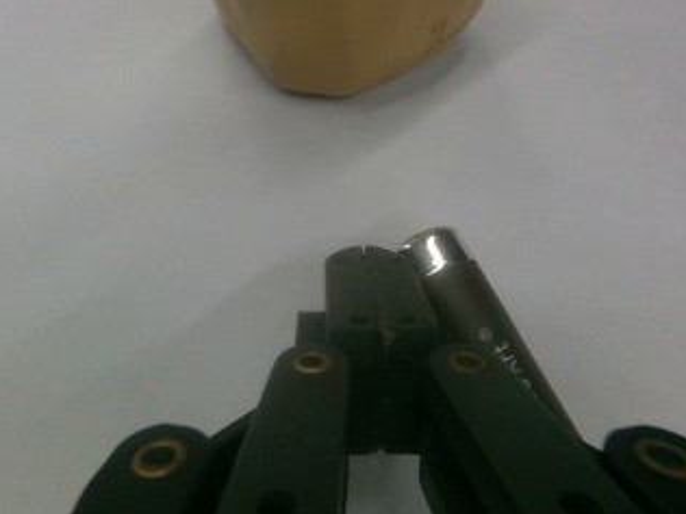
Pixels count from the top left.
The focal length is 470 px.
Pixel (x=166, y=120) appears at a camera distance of thirteen centimetres.
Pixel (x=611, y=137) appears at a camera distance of fifteen centimetres.
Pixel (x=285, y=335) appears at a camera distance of eleven centimetres.
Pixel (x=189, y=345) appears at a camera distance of ten centimetres.
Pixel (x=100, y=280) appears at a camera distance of eleven centimetres.
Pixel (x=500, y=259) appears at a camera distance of twelve centimetres.
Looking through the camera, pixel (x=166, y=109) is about thirteen centimetres away.
